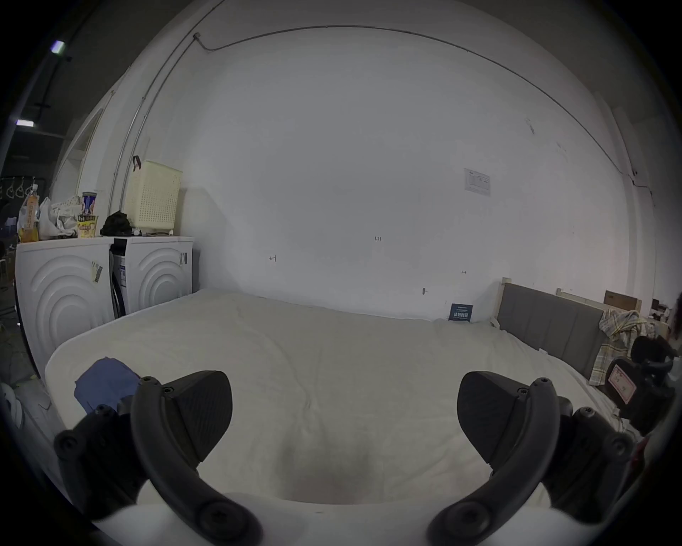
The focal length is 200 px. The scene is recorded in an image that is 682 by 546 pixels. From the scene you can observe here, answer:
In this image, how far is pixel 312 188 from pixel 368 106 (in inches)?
29.64

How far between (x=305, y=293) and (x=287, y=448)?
1.02 meters

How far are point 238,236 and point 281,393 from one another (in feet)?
3.78

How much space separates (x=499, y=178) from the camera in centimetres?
108.4

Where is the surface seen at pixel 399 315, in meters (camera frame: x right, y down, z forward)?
(0.374, 0.269, 1.247)

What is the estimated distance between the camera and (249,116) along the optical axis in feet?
3.81

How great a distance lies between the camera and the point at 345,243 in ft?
4.02

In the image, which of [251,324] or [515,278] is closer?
[251,324]

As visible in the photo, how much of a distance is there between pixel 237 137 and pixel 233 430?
1734mm

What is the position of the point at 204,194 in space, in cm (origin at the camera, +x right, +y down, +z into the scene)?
(-106.5, -61.1, 126.2)

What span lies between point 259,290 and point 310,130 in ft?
3.79

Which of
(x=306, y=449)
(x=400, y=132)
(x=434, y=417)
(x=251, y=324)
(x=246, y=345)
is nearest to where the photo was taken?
(x=306, y=449)

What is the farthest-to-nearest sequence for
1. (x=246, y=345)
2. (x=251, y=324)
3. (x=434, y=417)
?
(x=251, y=324) → (x=246, y=345) → (x=434, y=417)

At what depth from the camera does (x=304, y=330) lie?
0.83 meters

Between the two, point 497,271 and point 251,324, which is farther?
point 497,271

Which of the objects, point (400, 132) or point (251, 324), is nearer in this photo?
point (251, 324)

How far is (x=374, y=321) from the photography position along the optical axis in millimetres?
1067

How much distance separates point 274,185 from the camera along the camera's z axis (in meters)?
1.22

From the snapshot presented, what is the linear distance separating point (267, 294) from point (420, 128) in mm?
1556

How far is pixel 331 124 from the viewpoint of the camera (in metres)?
1.14

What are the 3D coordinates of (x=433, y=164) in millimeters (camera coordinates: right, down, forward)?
(607, -721, 1124)

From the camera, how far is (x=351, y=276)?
1243 millimetres

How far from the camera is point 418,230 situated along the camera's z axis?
1.18 meters
